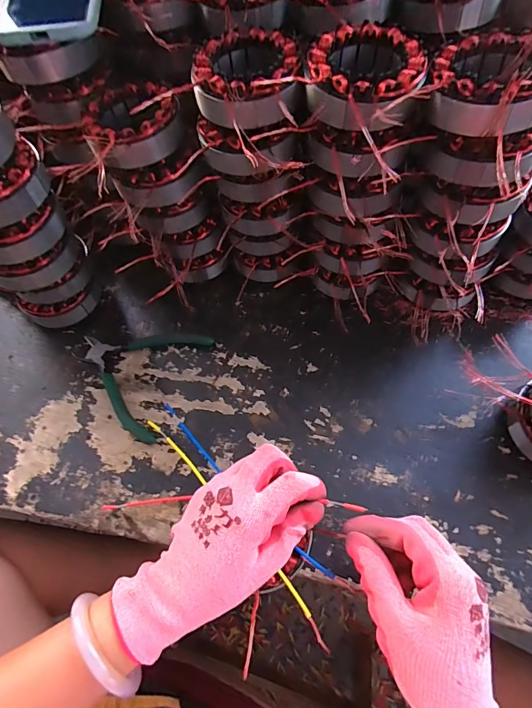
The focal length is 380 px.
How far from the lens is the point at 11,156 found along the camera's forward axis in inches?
11.64

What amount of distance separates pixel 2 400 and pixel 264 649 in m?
0.699

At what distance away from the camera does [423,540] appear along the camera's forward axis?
9.70 inches

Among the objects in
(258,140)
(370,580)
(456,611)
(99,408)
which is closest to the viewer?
(456,611)

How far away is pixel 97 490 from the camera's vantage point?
0.358m

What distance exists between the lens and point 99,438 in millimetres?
385

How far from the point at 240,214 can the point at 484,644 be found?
0.381m

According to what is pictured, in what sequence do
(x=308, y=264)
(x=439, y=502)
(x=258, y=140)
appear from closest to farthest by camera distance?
(x=258, y=140)
(x=439, y=502)
(x=308, y=264)

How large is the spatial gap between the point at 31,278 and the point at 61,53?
0.644 ft

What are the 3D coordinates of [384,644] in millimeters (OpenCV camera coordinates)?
(73, 178, 232)

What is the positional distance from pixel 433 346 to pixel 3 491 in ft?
1.506

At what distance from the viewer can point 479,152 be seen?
280 mm

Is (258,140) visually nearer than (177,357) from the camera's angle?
Yes

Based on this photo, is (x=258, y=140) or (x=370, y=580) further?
(x=258, y=140)

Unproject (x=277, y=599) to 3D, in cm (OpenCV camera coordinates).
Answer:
(2.3, 50.9, 78.2)

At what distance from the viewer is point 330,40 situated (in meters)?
0.283

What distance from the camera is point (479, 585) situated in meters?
0.240

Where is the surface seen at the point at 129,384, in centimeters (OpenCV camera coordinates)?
(-14.9, 3.3, 41.1)

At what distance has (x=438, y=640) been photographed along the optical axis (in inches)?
8.66

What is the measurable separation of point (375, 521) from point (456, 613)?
6.6 cm

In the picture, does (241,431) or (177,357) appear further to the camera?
(177,357)

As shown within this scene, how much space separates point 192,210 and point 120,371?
0.191m

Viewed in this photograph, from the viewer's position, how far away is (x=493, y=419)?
0.371m
